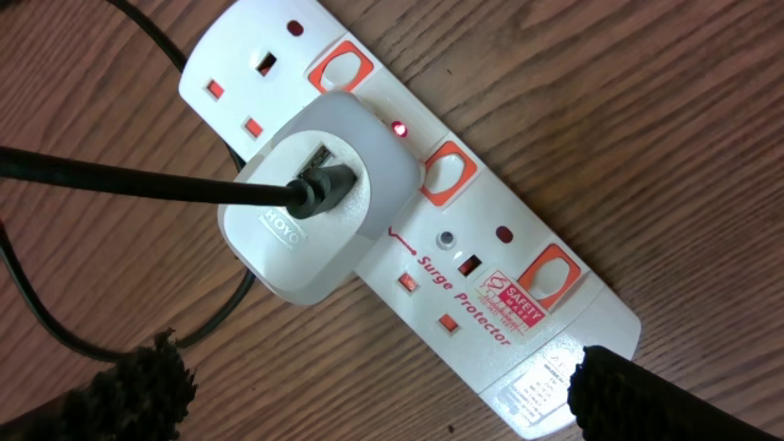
the white plug at pixel (272, 252) lateral offset from jaws:
Left: 37 mm
lateral gap from the gripper to the socket at pixel (491, 270):
Right: 37 mm
jaw tips to the socket at pixel (491, 270) forward along the approach axis:
53 mm
remaining TCP advance to the white plug at pixel (272, 252):
38 mm
